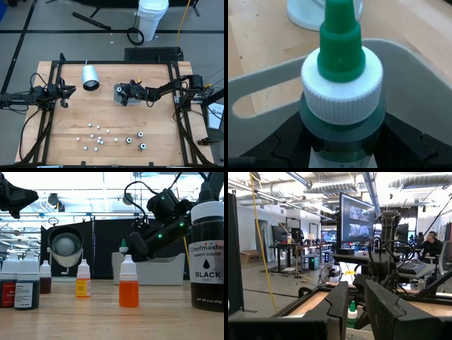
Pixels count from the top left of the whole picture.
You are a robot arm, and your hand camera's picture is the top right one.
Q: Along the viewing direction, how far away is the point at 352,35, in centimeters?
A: Approximately 6 cm.
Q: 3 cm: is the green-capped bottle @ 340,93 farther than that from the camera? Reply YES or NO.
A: YES
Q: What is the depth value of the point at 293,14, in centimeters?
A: It's 27 cm away.
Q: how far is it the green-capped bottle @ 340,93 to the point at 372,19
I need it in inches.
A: About 10 in apart.
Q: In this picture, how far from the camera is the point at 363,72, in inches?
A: Its depth is about 3 in.
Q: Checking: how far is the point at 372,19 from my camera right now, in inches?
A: Somewhere near 11 in.
